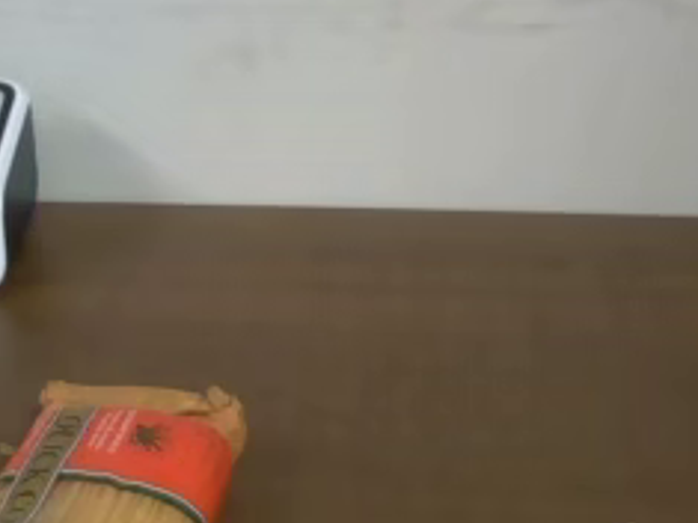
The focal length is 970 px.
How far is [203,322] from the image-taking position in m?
0.494

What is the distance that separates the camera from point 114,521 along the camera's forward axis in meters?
0.308

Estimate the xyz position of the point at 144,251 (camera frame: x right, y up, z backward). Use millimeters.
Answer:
(-123, 6, -569)

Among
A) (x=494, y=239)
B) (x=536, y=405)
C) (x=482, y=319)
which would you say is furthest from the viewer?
(x=494, y=239)

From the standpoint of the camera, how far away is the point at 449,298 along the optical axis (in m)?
0.526

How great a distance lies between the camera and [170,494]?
326 millimetres

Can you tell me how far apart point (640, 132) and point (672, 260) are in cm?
8.0

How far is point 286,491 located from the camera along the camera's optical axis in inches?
14.88

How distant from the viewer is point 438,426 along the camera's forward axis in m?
0.423

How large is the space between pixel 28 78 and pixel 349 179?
213 millimetres

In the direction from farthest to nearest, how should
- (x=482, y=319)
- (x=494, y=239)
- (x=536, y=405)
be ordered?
1. (x=494, y=239)
2. (x=482, y=319)
3. (x=536, y=405)

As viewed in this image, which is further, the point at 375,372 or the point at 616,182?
the point at 616,182

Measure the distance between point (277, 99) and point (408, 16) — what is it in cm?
9.0

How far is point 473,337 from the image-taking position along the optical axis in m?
0.491

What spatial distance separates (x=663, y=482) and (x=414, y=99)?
0.925 feet

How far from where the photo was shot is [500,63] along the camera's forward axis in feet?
1.914

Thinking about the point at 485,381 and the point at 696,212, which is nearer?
the point at 485,381

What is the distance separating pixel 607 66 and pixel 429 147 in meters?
0.107

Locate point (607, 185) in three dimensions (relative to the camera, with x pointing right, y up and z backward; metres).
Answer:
(0.150, 0.044, -0.615)

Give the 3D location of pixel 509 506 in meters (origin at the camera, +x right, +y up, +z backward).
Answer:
(0.059, -0.093, -0.377)

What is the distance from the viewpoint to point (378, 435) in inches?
16.29

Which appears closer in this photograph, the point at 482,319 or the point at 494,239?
the point at 482,319

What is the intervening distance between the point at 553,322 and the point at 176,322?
0.190 metres
